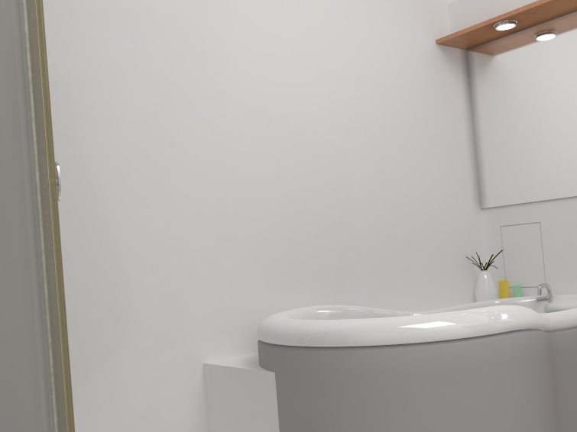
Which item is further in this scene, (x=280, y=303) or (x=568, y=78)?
(x=568, y=78)

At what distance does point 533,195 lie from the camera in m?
3.48

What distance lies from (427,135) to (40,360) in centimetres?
227

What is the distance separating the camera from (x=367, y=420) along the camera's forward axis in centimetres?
196

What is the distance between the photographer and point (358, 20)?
3268 mm

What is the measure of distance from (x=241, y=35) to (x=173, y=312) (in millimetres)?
1171

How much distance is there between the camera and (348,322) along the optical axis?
2041 mm

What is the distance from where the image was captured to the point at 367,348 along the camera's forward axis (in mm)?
1978

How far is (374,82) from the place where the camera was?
3295 mm

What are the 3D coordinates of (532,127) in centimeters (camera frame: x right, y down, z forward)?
(125, -46, 348)

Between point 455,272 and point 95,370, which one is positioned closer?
point 95,370

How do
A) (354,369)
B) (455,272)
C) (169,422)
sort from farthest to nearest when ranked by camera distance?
1. (455,272)
2. (169,422)
3. (354,369)

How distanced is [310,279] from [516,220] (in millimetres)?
1308

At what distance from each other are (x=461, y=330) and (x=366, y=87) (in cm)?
161

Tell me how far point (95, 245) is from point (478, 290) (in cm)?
207

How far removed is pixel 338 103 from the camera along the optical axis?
3.13m

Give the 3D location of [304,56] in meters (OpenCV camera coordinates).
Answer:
(0.07, -0.71, 3.03)

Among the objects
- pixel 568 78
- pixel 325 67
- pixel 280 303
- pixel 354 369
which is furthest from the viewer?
pixel 568 78

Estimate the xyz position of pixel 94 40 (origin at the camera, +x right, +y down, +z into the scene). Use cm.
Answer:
(-68, -62, 242)

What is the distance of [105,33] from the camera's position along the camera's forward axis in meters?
2.45

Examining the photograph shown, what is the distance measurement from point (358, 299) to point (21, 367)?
1.52 m

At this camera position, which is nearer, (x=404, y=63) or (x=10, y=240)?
(x=10, y=240)

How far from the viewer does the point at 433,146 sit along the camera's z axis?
11.6 feet
